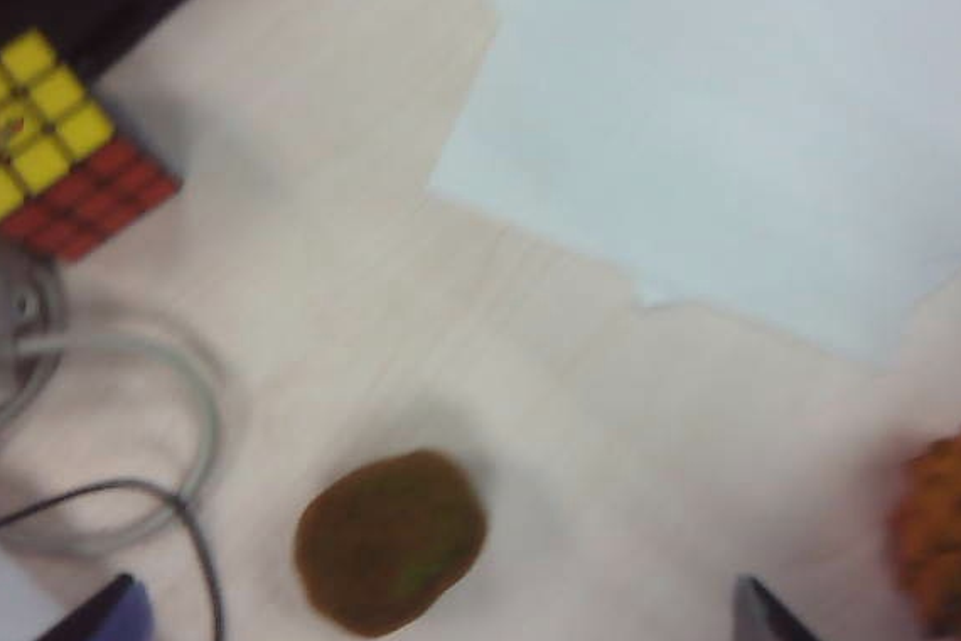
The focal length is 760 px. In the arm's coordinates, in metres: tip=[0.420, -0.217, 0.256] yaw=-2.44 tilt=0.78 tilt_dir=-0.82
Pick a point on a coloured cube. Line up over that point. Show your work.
Coloured cube: at (51, 177)
Spot straight below the gripper: (508, 524)
Offset right in the image ≈ -0.163 m
Offset up in the image ≈ 0.117 m
Image right, in the arm's axes = (cos(yaw), sin(yaw)) = (cos(-2.44), sin(-2.44)) = (-0.764, -0.645)
Image up, in the arm's axes = (-sin(yaw), cos(yaw)) = (0.645, -0.764)
Move = offset right × image right + offset up × image up = -0.163 × (-0.764, -0.645) + 0.117 × (0.645, -0.764) = (0.200, 0.016) m
New position = tip + move = (0.420, -0.217) + (0.200, 0.016) = (0.620, -0.201) m
Length of the move = √(0.200² + 0.016²) = 0.201 m
Lined up already (within 0.02 m)? 0.201 ≥ 0.02, so no
